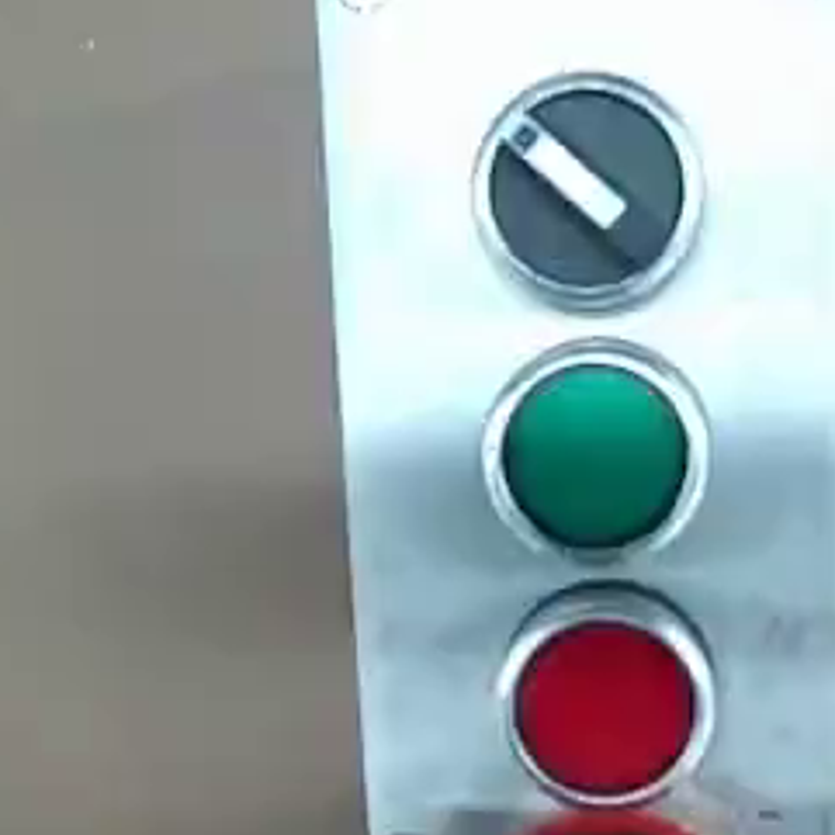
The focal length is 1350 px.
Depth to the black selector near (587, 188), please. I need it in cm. 16 centimetres
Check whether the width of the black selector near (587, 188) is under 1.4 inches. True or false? True
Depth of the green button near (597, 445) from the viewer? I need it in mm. 173 millimetres
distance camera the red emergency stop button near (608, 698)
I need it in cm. 17 centimetres
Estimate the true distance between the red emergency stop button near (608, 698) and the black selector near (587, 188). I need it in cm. 6 centimetres
